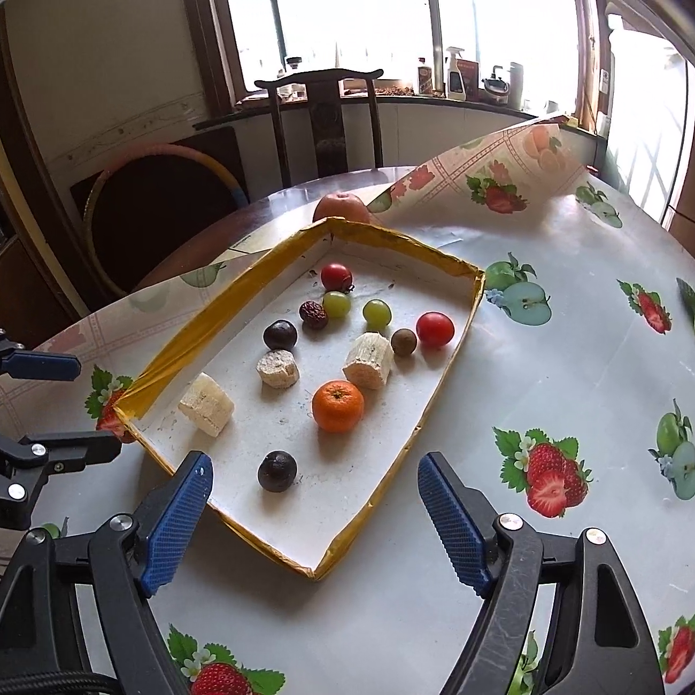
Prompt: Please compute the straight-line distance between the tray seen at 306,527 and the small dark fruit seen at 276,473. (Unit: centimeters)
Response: 4.0 centimeters

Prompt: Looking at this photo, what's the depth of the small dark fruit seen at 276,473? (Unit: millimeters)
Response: 196 millimeters

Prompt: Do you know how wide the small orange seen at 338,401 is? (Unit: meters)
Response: 0.035 meters

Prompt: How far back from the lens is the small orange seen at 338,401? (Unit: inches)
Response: 8.5 inches

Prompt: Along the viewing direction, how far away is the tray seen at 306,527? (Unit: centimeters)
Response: 19.1 centimeters

